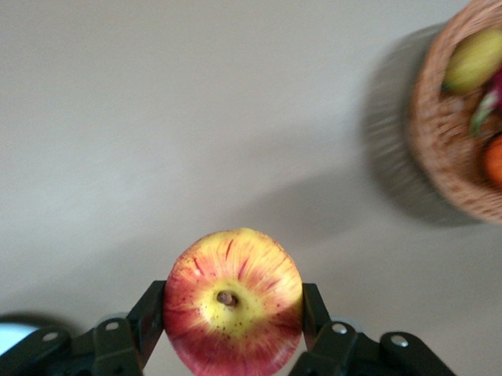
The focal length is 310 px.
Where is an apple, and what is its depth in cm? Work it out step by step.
Location: (232, 311)
Endpoints: (164, 301), (302, 301)
Size in pixels = 302 - 164 = 138 px
Actual size: about 6.5 cm
Depth = focal length * actual size / size in pixels = 310 * 6.5 / 138 = 14.6 cm
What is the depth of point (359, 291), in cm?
37.7
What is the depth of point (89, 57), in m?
0.318
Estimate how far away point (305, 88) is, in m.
0.348
